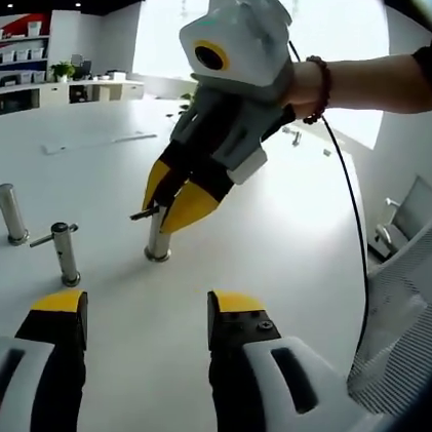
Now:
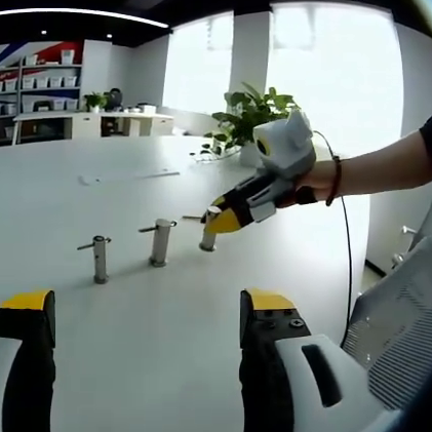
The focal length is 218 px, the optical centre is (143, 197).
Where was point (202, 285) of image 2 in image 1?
[203, 275]
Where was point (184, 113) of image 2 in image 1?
[156, 79]
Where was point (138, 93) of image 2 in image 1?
[107, 62]
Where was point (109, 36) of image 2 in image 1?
[77, 5]
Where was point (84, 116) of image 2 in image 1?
[52, 86]
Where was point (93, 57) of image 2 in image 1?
[61, 27]
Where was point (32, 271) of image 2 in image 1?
out of view
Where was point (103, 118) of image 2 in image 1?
[71, 87]
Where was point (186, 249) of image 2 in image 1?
hidden
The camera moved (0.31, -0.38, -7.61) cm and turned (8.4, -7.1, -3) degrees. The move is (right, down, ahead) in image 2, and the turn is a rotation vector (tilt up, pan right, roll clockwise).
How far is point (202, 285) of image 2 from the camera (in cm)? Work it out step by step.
Match in image 1: (203, 275)
Lens distortion: too large to triangulate
Depth by eye ≈ 25.8 cm
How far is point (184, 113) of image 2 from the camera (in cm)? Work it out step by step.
Match in image 1: (156, 79)
Lens distortion: too large to triangulate
Depth by eye ≈ 380.1 cm
